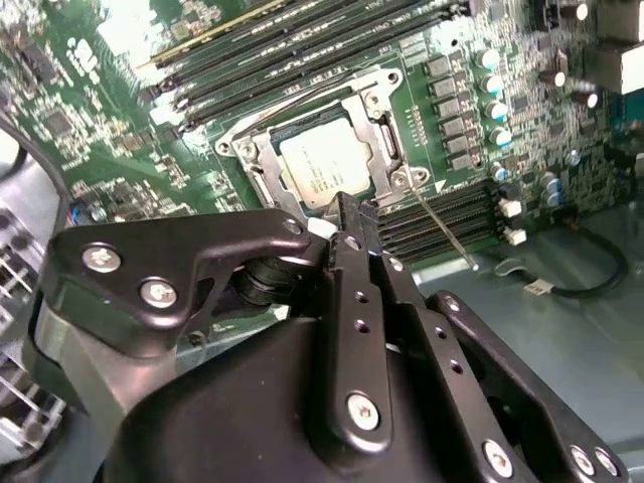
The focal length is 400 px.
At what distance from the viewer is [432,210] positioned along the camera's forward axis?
232 mm

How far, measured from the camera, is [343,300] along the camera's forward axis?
0.293 feet

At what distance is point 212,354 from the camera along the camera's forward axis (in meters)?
0.271

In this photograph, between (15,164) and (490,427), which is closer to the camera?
(490,427)

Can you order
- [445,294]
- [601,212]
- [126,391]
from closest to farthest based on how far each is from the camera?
[126,391] → [445,294] → [601,212]

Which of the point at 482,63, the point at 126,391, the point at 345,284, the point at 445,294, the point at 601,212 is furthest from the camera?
the point at 601,212

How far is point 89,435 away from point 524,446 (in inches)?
10.43

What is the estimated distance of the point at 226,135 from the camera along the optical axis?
20.9cm

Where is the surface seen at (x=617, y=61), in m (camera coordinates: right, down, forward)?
(0.128, -0.077, 0.170)

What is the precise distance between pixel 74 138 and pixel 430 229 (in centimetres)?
20.4

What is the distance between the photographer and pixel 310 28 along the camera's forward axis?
0.182 metres

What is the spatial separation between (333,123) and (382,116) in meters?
0.026

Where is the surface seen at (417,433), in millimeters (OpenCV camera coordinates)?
(18, 36, 73)

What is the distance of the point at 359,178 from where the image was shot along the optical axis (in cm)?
21.6

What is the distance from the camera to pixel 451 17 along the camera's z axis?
180 millimetres

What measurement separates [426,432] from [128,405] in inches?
2.06

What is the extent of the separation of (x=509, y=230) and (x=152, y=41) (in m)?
0.213

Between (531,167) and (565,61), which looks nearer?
(565,61)

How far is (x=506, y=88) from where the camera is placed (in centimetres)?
20.0

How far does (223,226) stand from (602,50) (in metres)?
0.191

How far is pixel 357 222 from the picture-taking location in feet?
0.475

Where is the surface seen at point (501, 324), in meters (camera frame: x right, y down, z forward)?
(0.094, 0.044, 0.207)
